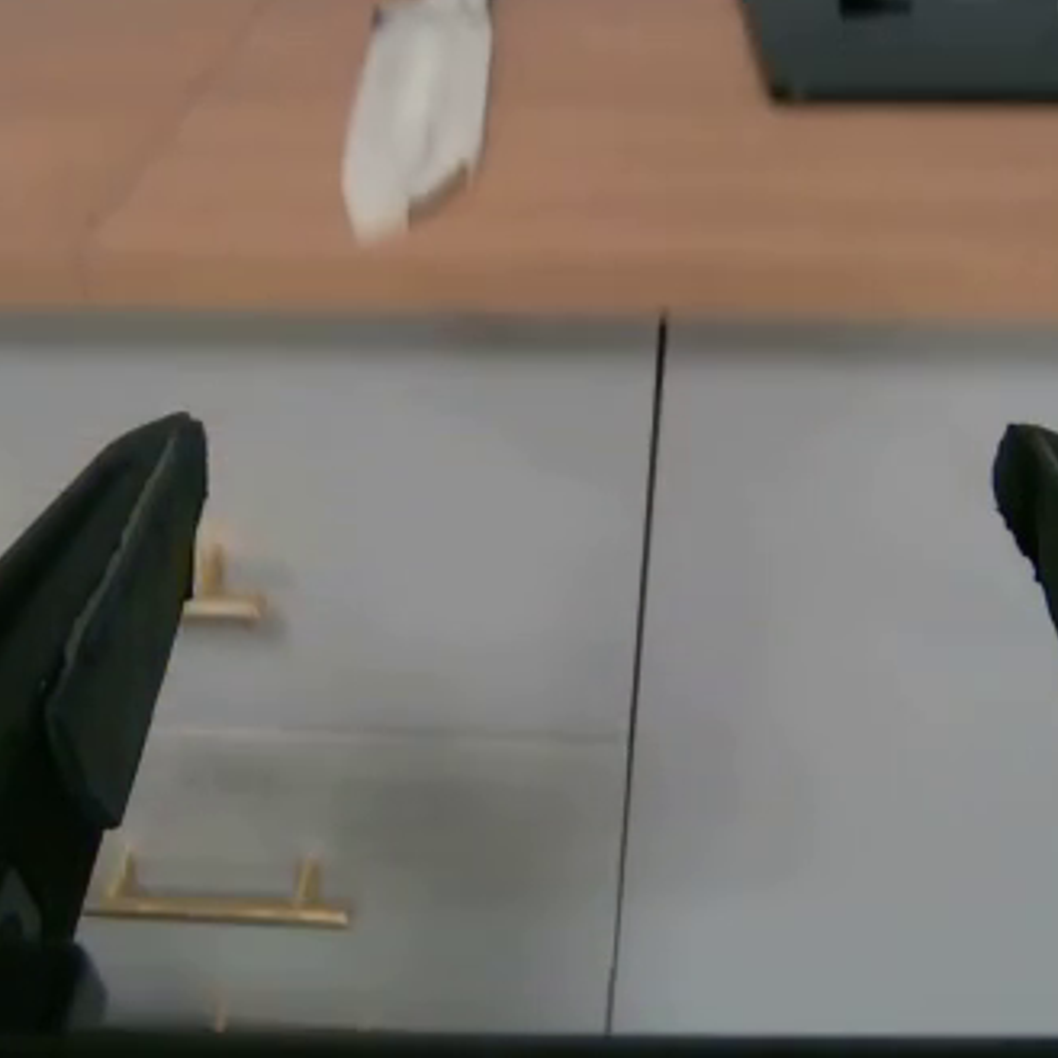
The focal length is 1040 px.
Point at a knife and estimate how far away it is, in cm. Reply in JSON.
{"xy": [419, 94], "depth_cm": 29.9}
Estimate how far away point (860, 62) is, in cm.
33.1
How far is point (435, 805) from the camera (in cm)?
52.3
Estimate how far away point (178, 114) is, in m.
0.32
